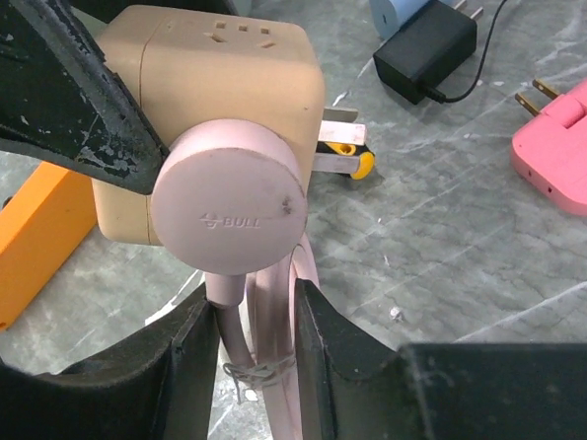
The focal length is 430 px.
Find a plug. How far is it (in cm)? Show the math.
Location: (432, 44)
Edges: (400, 29), (461, 63)
Span in the image = sqrt((461 - 400)^2 + (63 - 29)^2) = 70 px
True span ≈ 4.2 cm
Distance from the camera = focal length * true span / span in the image = 430 * 4.2 / 70 = 25.8 cm
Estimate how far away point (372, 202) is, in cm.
25.4
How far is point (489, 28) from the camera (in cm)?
25.9
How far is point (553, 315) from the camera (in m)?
0.20
